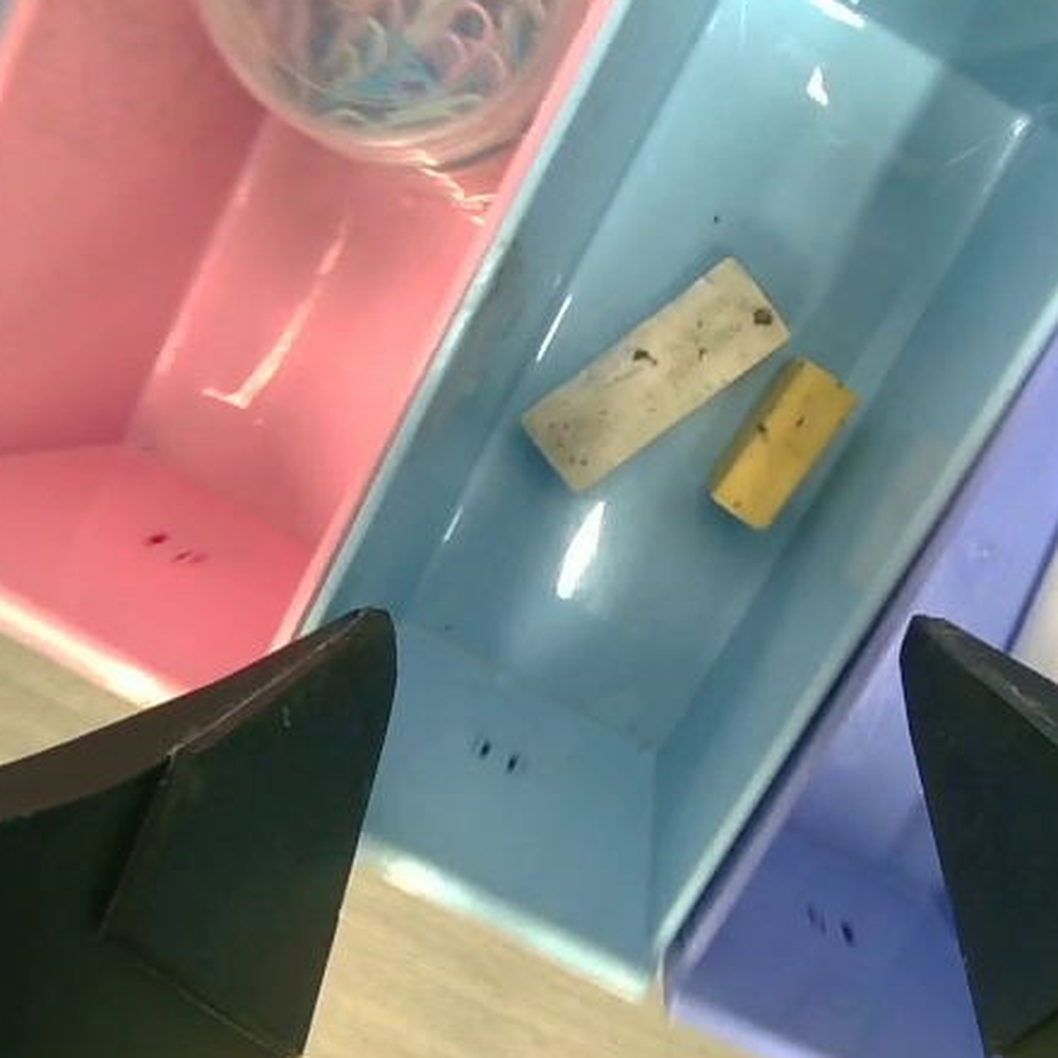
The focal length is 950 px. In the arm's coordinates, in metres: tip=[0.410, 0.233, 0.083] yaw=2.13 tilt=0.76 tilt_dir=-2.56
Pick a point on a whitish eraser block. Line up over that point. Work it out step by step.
Whitish eraser block: pixel (722, 325)
Going straight down, the gripper lands at: (653, 571)
Error right in the image ≈ 0.013 m
Error up in the image ≈ 0.053 m
Image right, in the arm's axes = (cos(yaw), sin(yaw)) = (cos(2.13), sin(2.13)) = (-0.531, 0.848)
Image up, in the arm's axes = (-sin(yaw), cos(yaw)) = (-0.848, -0.531)
Move = error right × image right + error up × image up = 0.013 × (-0.531, 0.848) + 0.053 × (-0.848, -0.531) = (-0.052, -0.017) m
Target = tip + move = (0.410, 0.233) + (-0.052, -0.017) = (0.358, 0.216) m
Length of the move = √((-0.052)² + (-0.017)²) = 0.055 m
Lined up before moving (within 0.02 m)? 0.055 ≥ 0.02, so no
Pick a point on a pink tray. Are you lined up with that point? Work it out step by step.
Pink tray: pixel (167, 318)
Going straight down, the gripper lands at: (653, 571)
Error right in the image ≈ -0.104 m
Error up in the image ≈ 0.054 m
Image right, in the arm's axes = (cos(yaw), sin(yaw)) = (cos(2.13), sin(2.13)) = (-0.531, 0.848)
Image up, in the arm's axes = (-sin(yaw), cos(yaw)) = (-0.848, -0.531)
Move = error right × image right + error up × image up = -0.104 × (-0.531, 0.848) + 0.054 × (-0.848, -0.531) = (0.009, -0.117) m
Target = tip + move = (0.410, 0.233) + (0.009, -0.117) = (0.419, 0.116) m
Length of the move = √(0.009² + (-0.117)²) = 0.117 m
Lined up (within 0.02 m)? 0.117 ≥ 0.02, so no
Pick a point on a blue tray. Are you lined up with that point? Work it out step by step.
Blue tray: pixel (922, 138)
Going straight down, the gripper lands at: (653, 571)
Error right in the image ≈ 0.054 m
Error up in the image ≈ 0.091 m
Image right, in the arm's axes = (cos(yaw), sin(yaw)) = (cos(2.13), sin(2.13)) = (-0.531, 0.848)
Image up, in the arm's axes = (-sin(yaw), cos(yaw)) = (-0.848, -0.531)
Move = error right × image right + error up × image up = 0.054 × (-0.531, 0.848) + 0.091 × (-0.848, -0.531) = (-0.106, -0.003) m
Target = tip + move = (0.410, 0.233) + (-0.106, -0.003) = (0.304, 0.230) m
Length of the move = √((-0.106)² + (-0.003)²) = 0.106 m
Lined up (within 0.02 m)? 0.106 ≥ 0.02, so no
